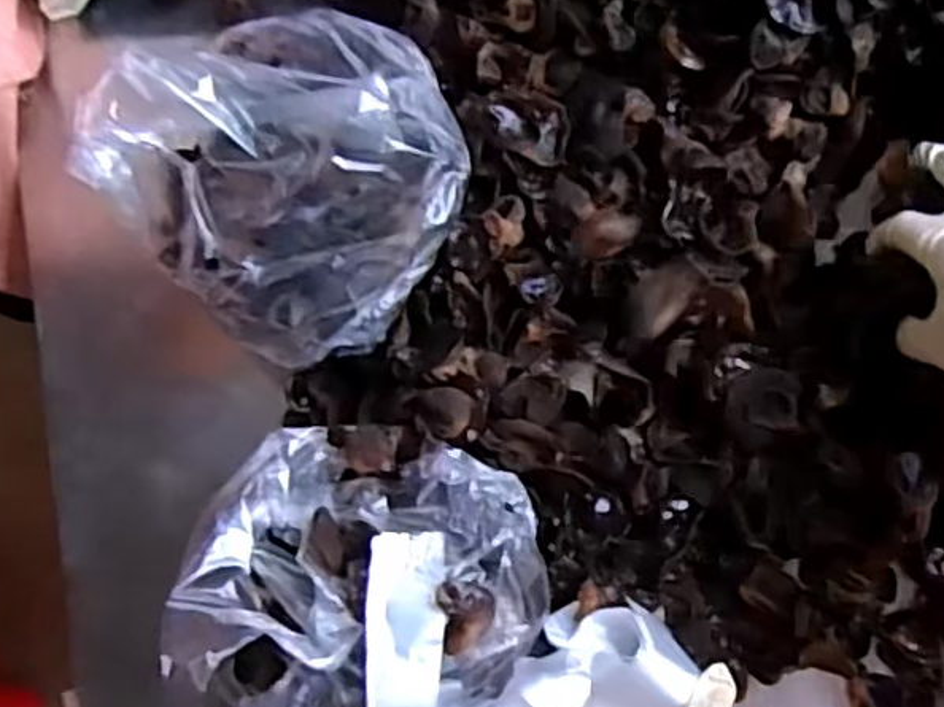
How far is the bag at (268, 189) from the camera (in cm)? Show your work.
Edges: (68, 169), (469, 169)
Real span ≈ 21.9 cm
Apparent span = 469 − 68 = 401 px
Focal length ≈ 970 px
Distance from the camera = focal length × real span ÷ apparent span = 970 × 21.9 ÷ 401 = 53.0 cm
